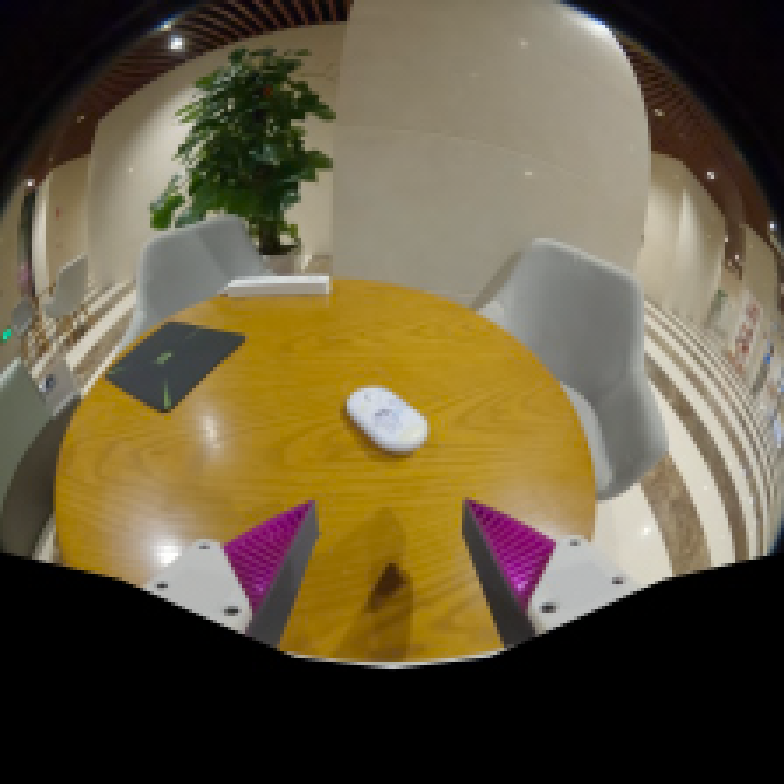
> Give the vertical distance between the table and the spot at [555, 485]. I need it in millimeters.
approximately 0 millimetres
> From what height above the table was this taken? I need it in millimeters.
approximately 251 millimetres
